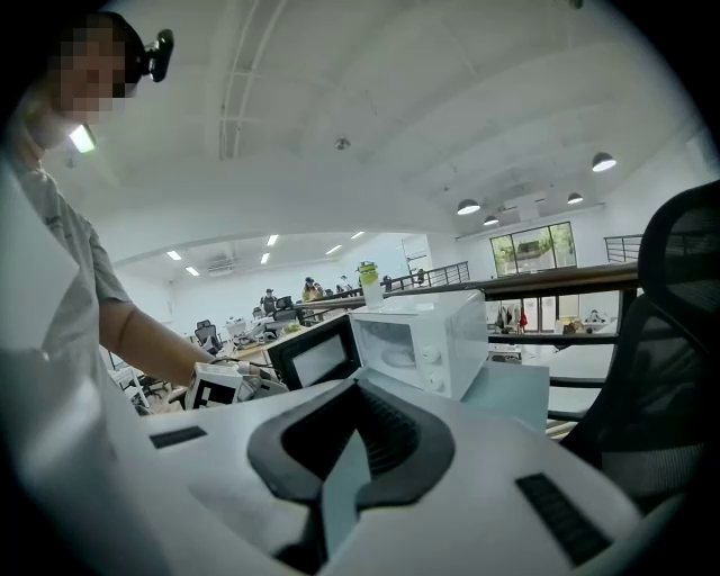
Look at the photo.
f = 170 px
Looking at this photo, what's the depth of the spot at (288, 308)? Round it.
9 ft
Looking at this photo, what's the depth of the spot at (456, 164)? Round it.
10 ft
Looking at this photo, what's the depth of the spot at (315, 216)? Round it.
9 ft
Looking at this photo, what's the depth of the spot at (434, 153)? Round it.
9 ft
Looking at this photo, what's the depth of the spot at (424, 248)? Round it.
16 ft
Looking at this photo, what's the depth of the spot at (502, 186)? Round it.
12 ft
